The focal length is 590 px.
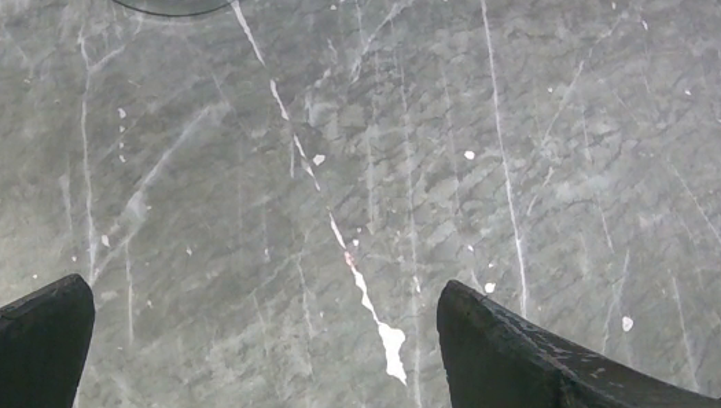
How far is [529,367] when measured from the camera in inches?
3.79

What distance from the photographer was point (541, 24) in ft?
1.64

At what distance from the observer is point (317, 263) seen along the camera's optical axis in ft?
1.21

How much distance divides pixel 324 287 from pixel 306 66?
6.09 inches

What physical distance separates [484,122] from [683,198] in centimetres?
17.2

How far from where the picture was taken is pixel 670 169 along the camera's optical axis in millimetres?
494

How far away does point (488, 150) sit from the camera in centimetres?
44.1

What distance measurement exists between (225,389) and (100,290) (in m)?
0.09

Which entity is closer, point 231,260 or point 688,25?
point 231,260

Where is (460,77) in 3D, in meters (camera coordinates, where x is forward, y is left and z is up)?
(0.454, -0.072, 0.093)

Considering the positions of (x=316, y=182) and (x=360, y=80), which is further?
(x=360, y=80)

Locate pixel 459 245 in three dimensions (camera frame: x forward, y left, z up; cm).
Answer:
(40.8, -6.5, -2.8)

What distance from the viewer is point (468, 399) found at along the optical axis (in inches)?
4.95

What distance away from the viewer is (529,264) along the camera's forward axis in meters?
0.42

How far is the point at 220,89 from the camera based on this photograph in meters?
0.38

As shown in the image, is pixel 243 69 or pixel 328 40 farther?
pixel 328 40

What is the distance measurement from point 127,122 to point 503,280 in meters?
0.27
